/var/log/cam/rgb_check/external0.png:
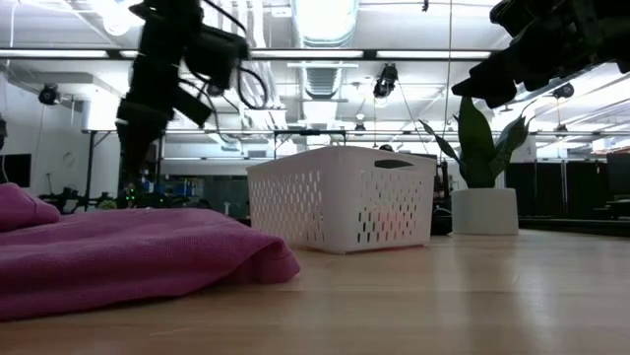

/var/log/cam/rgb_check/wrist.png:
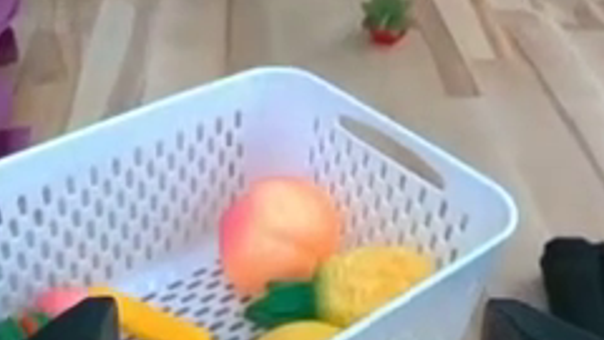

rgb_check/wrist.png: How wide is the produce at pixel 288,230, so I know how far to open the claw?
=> 6 cm
